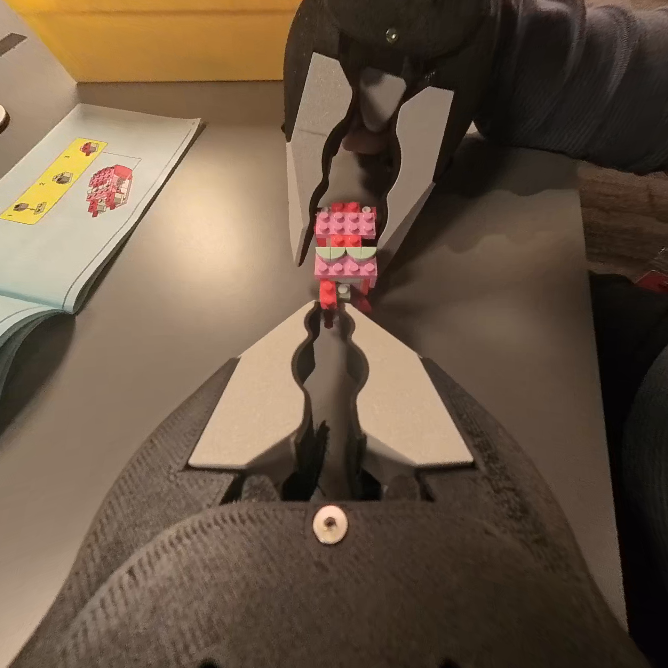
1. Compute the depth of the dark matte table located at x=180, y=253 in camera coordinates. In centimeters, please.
19 cm
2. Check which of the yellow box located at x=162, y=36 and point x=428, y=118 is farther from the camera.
the yellow box located at x=162, y=36
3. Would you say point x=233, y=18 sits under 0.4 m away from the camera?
yes
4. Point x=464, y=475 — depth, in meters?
0.06 m
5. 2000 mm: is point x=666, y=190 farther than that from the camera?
no
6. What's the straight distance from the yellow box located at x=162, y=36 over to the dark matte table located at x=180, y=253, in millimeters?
209 mm
